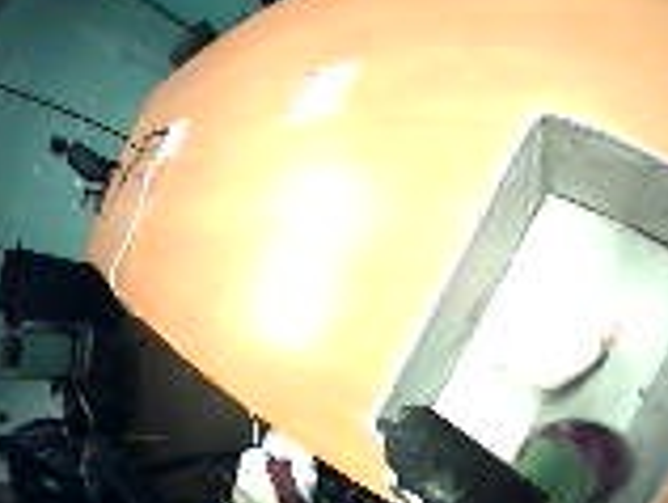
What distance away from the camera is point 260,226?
701 mm

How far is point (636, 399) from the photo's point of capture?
8.83 inches

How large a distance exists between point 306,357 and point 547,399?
37.4 centimetres

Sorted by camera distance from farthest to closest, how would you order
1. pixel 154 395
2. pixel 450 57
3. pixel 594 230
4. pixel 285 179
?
pixel 154 395 → pixel 285 179 → pixel 450 57 → pixel 594 230

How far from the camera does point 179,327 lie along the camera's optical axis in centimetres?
79.8

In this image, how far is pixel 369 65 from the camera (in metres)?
0.680

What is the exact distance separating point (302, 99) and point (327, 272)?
47.7 cm

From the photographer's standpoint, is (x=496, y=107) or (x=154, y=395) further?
(x=154, y=395)

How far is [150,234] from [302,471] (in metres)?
1.024

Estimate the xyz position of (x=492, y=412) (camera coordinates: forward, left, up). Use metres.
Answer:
(0.312, -0.189, -0.183)

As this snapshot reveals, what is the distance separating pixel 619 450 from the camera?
161 mm

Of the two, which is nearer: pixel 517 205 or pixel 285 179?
pixel 517 205

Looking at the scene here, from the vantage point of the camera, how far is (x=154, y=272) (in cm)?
99.6

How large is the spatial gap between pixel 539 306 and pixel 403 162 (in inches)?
12.48

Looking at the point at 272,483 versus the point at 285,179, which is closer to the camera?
the point at 285,179

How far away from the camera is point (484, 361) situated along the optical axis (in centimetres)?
34.1

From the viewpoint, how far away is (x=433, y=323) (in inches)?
10.20

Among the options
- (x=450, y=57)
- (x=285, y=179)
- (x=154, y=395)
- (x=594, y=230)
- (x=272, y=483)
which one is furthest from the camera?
(x=154, y=395)

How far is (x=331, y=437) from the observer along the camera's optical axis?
0.435 m

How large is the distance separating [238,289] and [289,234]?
0.170 m

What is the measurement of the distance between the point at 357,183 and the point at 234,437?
5.627 feet

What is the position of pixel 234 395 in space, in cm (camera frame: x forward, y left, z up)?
(59.6, 21.2, -28.5)

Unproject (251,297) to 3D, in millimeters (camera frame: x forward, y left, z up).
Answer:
(647, 171, -90)
